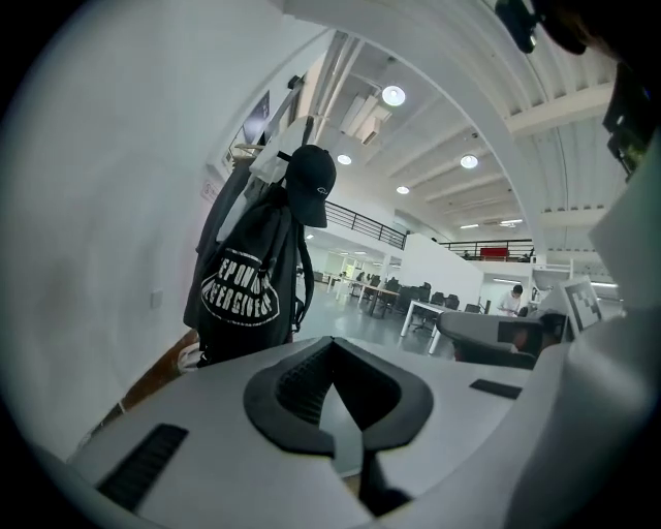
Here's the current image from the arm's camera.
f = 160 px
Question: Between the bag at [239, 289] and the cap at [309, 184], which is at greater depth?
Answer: The cap is more distant.

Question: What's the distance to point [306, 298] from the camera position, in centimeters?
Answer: Looks like 50 centimeters.

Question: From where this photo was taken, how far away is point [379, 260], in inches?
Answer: Looks like 312 inches.

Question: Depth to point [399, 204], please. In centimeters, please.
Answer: The camera is 744 centimeters from point [399, 204].

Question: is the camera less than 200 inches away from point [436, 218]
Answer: No

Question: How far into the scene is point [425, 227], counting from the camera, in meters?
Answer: Depth: 8.16 meters.

